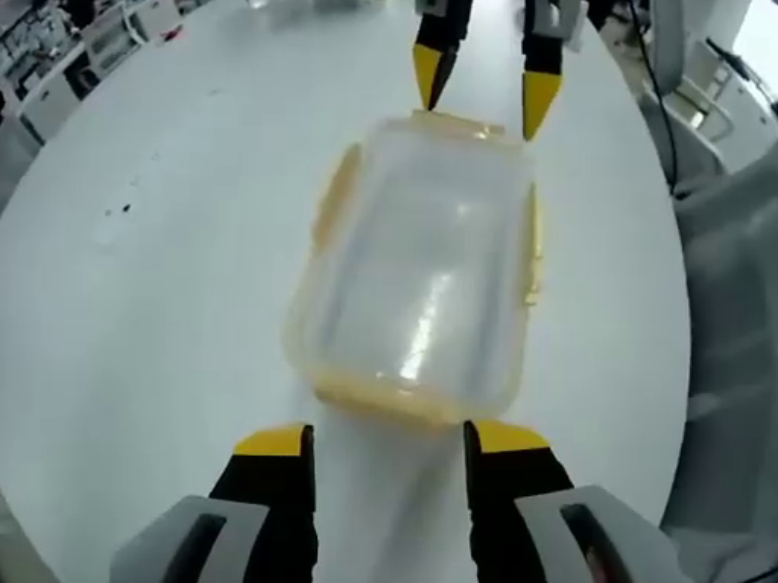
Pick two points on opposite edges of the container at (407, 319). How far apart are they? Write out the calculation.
Real size ≈ 17.1 cm
Opposite edges: (313, 242), (537, 291)
Apparent size = √((537 - 313)² + (291 - 242)²) = 229 px
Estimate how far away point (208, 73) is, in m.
0.382
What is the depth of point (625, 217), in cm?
25.3
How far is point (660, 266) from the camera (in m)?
0.230
